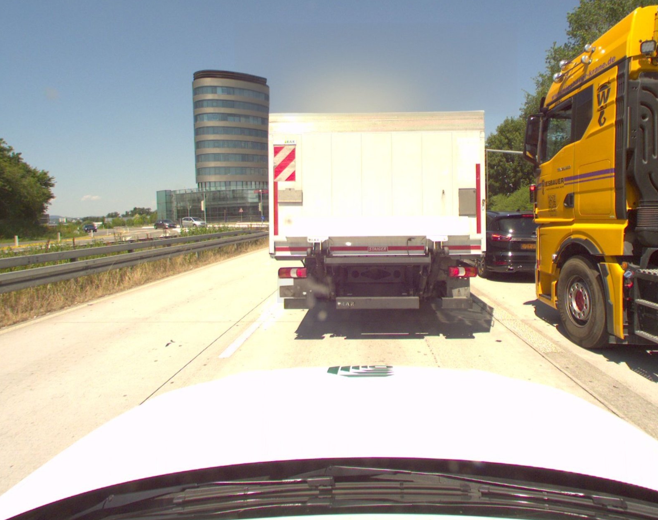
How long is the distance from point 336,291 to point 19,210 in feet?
186

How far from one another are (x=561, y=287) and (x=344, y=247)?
2.77 m

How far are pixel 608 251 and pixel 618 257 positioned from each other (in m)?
0.19

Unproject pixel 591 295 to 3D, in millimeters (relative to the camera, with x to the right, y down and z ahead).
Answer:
(2861, 374, 4275)

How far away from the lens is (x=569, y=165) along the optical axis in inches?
182

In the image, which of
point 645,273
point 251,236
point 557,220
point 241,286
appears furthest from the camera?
point 251,236

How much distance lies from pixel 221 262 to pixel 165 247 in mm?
1895

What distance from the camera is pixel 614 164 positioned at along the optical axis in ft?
12.5

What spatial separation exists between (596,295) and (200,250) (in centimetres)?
1226

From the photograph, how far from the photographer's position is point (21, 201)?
41.1 metres

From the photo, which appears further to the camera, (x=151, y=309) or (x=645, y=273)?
(x=151, y=309)

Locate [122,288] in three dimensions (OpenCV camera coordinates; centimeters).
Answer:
(-443, 55, 912)

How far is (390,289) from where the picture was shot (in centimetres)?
535

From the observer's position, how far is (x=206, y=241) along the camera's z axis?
14465 mm

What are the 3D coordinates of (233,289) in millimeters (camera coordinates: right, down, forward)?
(-2014, 582, 8814)

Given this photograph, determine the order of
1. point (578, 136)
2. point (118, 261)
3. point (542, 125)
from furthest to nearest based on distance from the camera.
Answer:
point (118, 261)
point (542, 125)
point (578, 136)

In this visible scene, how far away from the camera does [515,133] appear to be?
46203 millimetres

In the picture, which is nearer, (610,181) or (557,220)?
(610,181)

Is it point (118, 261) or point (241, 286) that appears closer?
point (241, 286)

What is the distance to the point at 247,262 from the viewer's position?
538 inches

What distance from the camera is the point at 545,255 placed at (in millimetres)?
5395

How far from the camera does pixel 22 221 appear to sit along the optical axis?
4675 cm

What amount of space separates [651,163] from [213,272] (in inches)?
396
